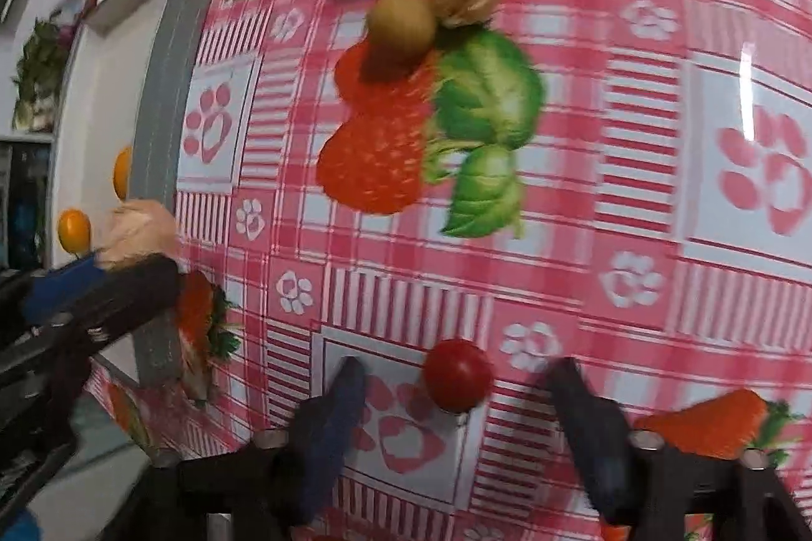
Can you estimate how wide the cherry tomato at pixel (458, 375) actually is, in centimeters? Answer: It's about 2.5 centimeters across.
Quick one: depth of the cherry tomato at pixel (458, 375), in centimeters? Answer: Its depth is about 11.9 centimeters.
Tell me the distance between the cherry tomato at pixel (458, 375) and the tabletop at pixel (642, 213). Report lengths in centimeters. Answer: Just about 7.9 centimeters.
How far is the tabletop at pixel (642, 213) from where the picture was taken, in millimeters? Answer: The depth is 114 millimeters.
